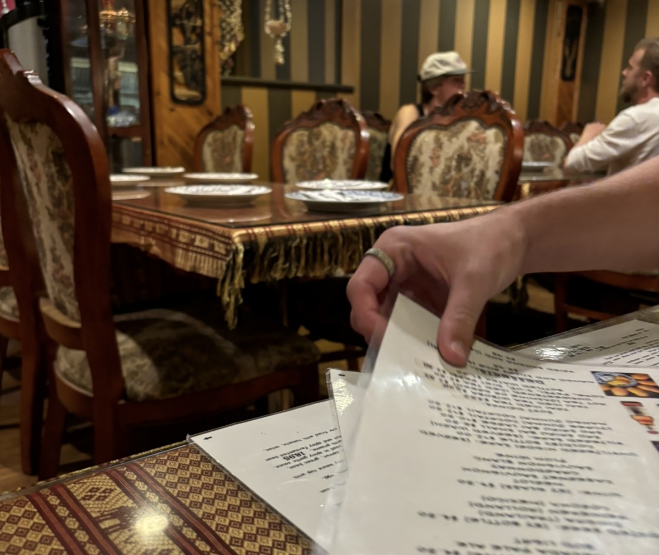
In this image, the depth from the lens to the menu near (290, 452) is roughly 1.0 m.
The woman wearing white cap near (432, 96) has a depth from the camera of 3.9 m.
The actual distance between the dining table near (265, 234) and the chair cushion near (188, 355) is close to 0.3 m.
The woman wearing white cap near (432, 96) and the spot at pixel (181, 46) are 1.1 m apart.
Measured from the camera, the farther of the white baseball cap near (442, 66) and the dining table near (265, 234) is the white baseball cap.
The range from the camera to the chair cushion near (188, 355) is 1.7 m.
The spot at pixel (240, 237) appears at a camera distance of 1.5 m.
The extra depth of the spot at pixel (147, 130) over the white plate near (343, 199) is 1.8 m.
